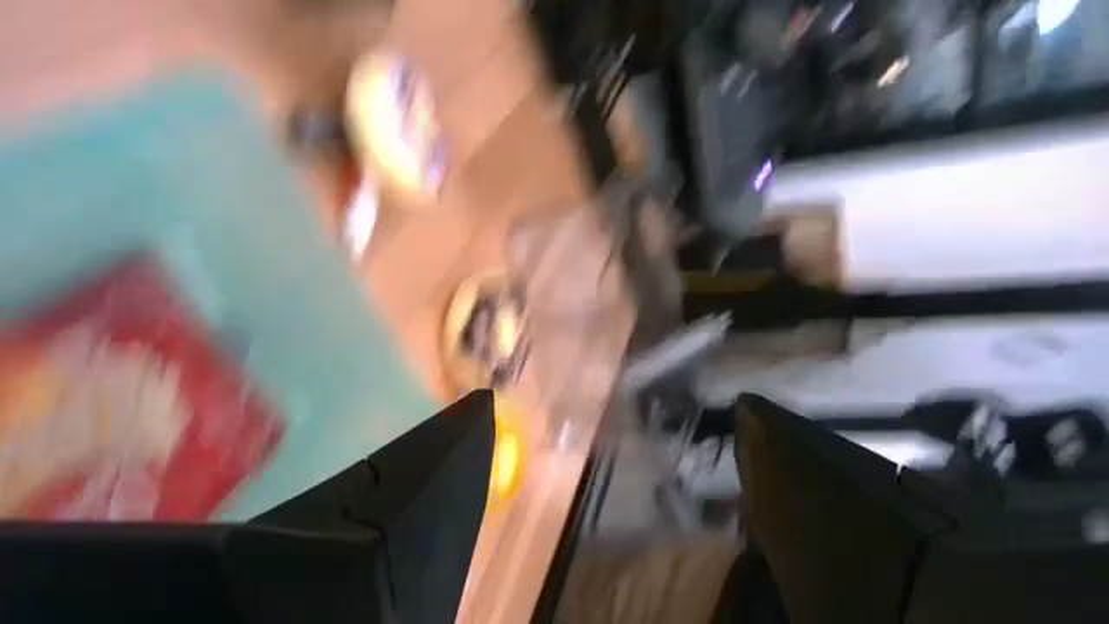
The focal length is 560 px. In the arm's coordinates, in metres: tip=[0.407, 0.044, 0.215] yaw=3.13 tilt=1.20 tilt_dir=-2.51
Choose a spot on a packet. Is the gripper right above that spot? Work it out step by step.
Packet: pixel (122, 408)
Going straight down, the gripper lands at: (63, 433)
Error right in the image ≈ 0.017 m
Error up in the image ≈ 0.010 m
Image right, in the arm's axes = (cos(yaw), sin(yaw)) = (cos(3.13), sin(3.13)) = (-1.000, 0.012)
Image up, in the arm's axes = (-sin(yaw), cos(yaw)) = (-0.012, -1.000)
Move = error right × image right + error up × image up = 0.017 × (-1.000, 0.012) + 0.010 × (-0.012, -1.000) = (-0.017, -0.010) m
New position = tip + move = (0.407, 0.044) + (-0.017, -0.010) = (0.390, 0.034) m
Distance to move = √((-0.017)² + (-0.010)²) = 0.01972 m
Lined up (within 0.02 m)? 0.01972 < 0.02, so yes
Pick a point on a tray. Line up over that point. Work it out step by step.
Tray: pixel (122, 193)
Going straight down, the gripper lands at: (63, 433)
Error right in the image ≈ 0.003 m
Error up in the image ≈ 0.095 m
Image right, in the arm's axes = (cos(yaw), sin(yaw)) = (cos(3.13), sin(3.13)) = (-1.000, 0.012)
Image up, in the arm's axes = (-sin(yaw), cos(yaw)) = (-0.012, -1.000)
Move = error right × image right + error up × image up = 0.003 × (-1.000, 0.012) + 0.095 × (-0.012, -1.000) = (-0.004, -0.095) m
New position = tip + move = (0.407, 0.044) + (-0.004, -0.095) = (0.403, -0.051) m
Distance to move = √((-0.004)² + (-0.095)²) = 0.095 m
Lined up before the move (within 0.02 m)? 0.095 ≥ 0.02, so no
